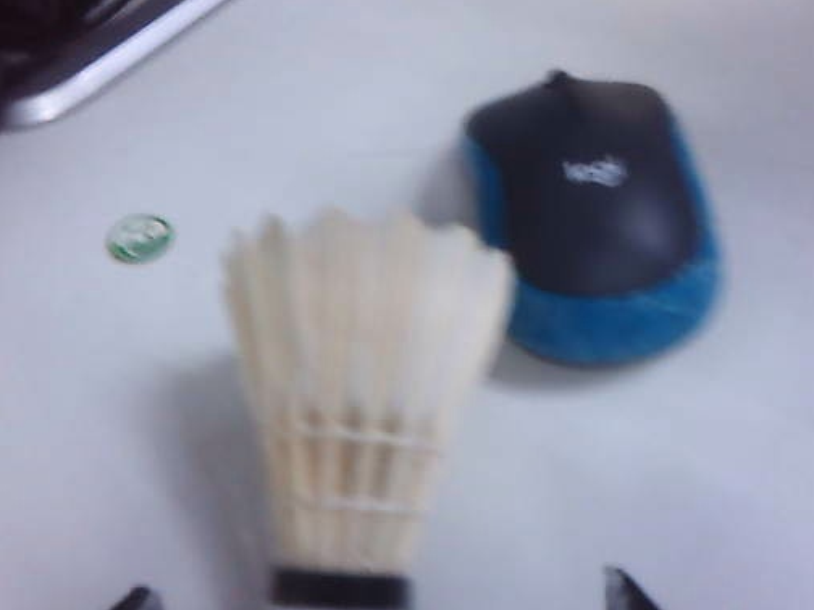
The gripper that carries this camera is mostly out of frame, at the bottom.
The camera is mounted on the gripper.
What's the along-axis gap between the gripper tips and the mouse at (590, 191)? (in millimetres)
90

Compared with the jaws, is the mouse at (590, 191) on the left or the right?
right

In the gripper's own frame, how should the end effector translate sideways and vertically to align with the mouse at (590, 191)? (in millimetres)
right 39, then up 23

